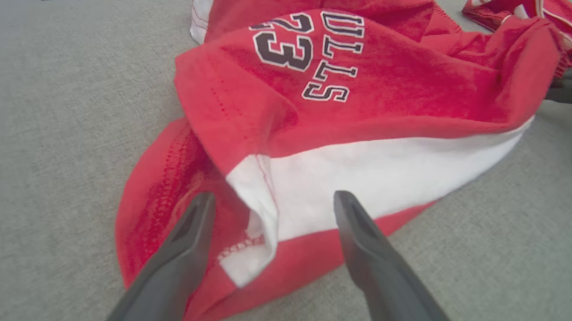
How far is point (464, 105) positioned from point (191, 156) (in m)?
0.15

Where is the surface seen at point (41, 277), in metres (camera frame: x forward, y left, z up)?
(0.097, 0.082, -0.039)

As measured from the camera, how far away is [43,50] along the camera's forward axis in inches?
6.94

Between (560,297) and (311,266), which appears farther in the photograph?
(560,297)

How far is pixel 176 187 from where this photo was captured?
0.368 ft

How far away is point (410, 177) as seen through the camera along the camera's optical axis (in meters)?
0.15

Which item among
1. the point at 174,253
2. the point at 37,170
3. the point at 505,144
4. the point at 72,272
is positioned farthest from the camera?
the point at 505,144

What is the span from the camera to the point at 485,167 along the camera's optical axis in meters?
0.17

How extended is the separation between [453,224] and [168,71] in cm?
17.5

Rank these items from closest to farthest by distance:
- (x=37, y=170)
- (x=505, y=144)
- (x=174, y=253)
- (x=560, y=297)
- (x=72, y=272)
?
(x=174, y=253) < (x=72, y=272) < (x=37, y=170) < (x=560, y=297) < (x=505, y=144)

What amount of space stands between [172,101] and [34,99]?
6.7 cm

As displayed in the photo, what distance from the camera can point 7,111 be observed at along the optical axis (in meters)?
0.14

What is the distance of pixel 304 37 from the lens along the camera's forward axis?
0.464ft

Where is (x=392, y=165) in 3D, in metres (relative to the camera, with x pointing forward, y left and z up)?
(0.148, -0.051, -0.003)

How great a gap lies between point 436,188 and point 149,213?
13.1 cm

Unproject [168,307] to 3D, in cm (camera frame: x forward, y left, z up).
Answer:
(6.7, 2.6, -3.3)

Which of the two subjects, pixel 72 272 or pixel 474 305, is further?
pixel 474 305

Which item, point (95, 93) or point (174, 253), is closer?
point (174, 253)

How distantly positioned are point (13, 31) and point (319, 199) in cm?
22.9

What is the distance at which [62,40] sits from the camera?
18.7 centimetres

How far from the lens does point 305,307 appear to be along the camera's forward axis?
11.0 cm

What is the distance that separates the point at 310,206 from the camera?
0.12 meters

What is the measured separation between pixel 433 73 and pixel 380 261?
131mm
